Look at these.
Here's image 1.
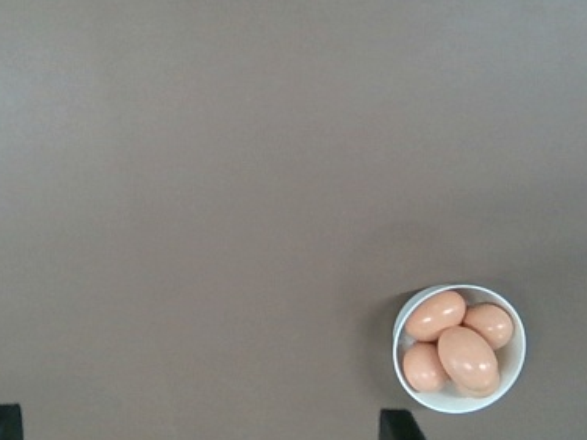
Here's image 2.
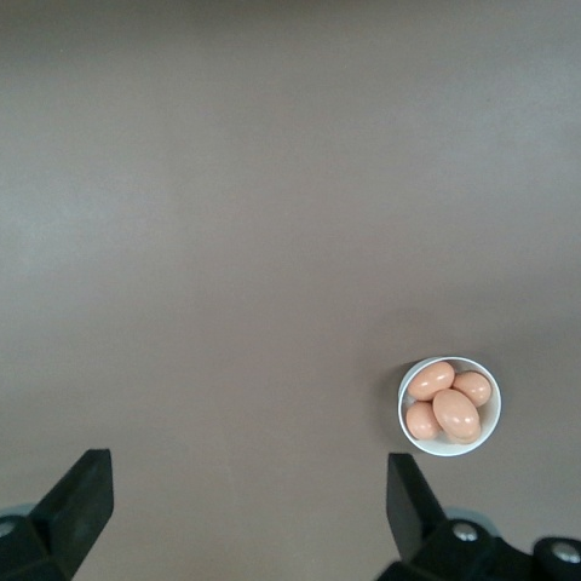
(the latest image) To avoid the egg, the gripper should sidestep left.
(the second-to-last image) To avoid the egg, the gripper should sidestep left.
